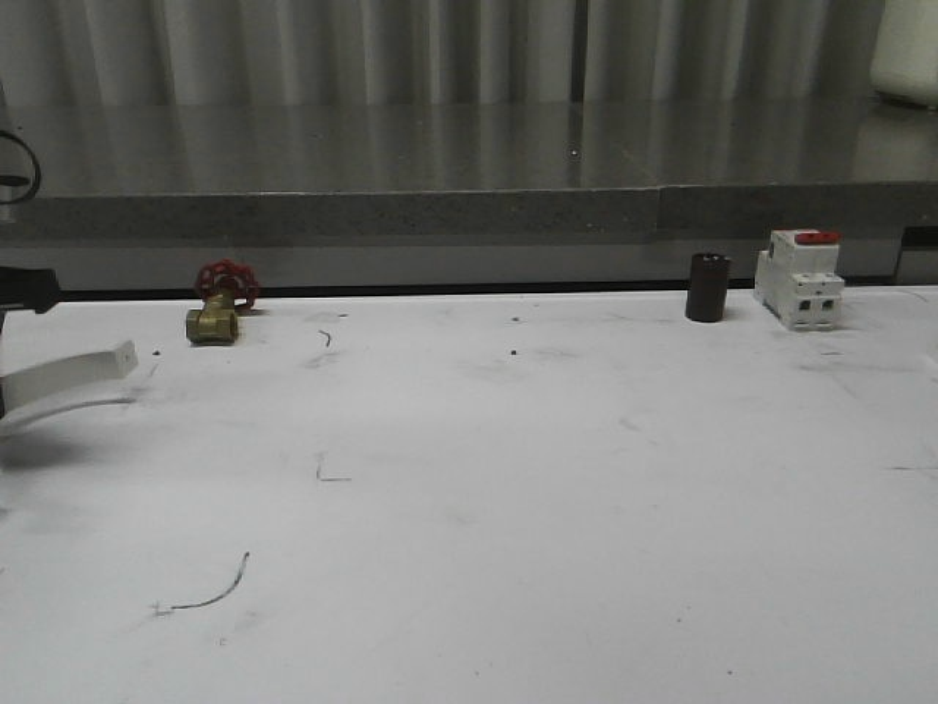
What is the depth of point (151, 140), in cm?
126.8
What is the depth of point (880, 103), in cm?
112.5
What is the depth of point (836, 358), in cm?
53.0
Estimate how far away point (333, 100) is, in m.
1.274
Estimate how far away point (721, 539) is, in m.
0.352
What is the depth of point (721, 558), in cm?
34.1
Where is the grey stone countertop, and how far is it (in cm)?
(296, 170), 125.5 cm
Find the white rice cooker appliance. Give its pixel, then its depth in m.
(903, 57), 1.018 m
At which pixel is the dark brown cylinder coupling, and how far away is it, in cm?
(710, 272), 57.4 cm
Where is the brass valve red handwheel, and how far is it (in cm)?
(224, 286), 59.8 cm
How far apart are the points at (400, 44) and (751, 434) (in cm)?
101.1
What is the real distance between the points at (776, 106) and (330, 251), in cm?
96.9
